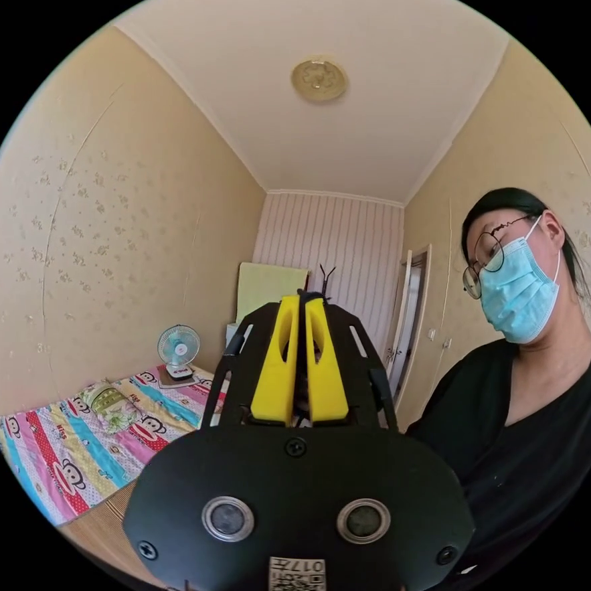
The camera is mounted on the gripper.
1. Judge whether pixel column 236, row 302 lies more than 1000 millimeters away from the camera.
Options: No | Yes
Yes
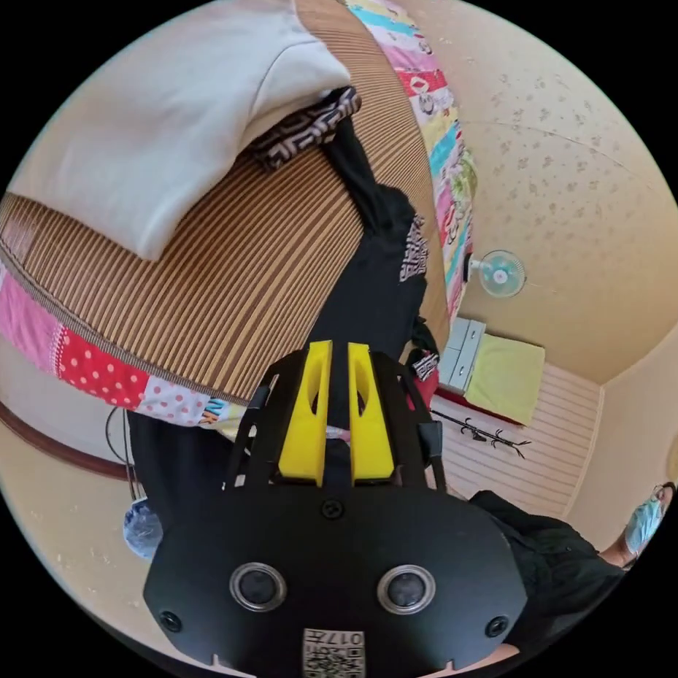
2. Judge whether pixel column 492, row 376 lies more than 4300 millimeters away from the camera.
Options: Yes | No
No
